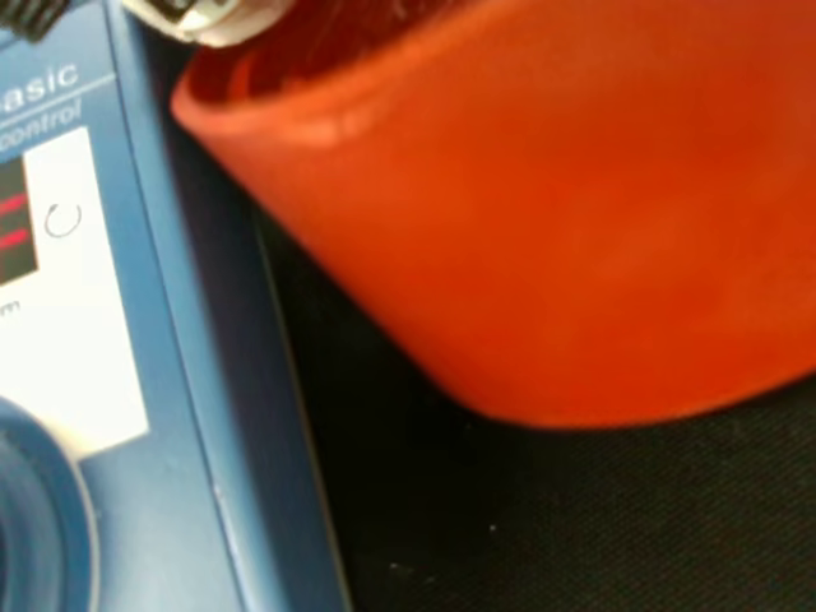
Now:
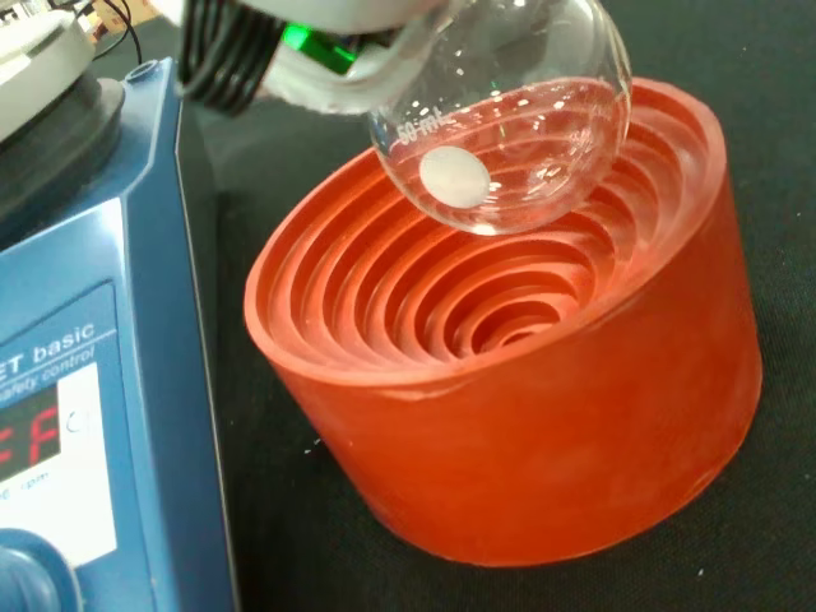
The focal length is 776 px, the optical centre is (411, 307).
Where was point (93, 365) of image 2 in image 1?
[82, 130]
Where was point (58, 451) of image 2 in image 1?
[33, 268]
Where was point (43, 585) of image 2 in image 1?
[29, 492]
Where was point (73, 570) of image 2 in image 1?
[76, 464]
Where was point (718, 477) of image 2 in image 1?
out of view
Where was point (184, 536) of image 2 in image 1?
[256, 410]
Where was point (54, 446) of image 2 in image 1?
[25, 260]
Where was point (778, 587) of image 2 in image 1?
out of view
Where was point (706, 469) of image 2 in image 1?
out of view
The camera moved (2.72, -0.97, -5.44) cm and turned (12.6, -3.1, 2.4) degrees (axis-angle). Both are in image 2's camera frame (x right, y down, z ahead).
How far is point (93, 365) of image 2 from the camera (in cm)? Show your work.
In image 1: (82, 130)
Lens distortion: small
Without the rotation = (82, 130) rotated by (-12.6, 3.1, -2.4) degrees = (134, 318)
Disparity in y = 318 - 365 = -47 px
Pixels from centre = 318 - 307 = 11 px
Depth = (focal length * move down - pixels from centre * move ahead) / disparity = (776 * (-0.97) - 11 * (-5.44)) / (-47) = (-752.72 - (-59.84)) / (-47) = -692.88 / (-47) = 14.7 cm
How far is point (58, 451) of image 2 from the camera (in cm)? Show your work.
In image 1: (33, 268)
Lens distortion: small
Without the rotation = (33, 268) rotated by (-12.6, 3.1, -2.4) degrees = (81, 454)
Disparity in x = 81 - 58 = 23 px
Pixels from centre = 81 - 411 = -330 px
Depth = (focal length * move right - pixels from centre * move ahead) / disparity = (776 * 2.72 - (-330) * (-5.44)) / 23 = (2110.72 - 1795.2) / 23 = 315.52 / 23 = 13.7 cm
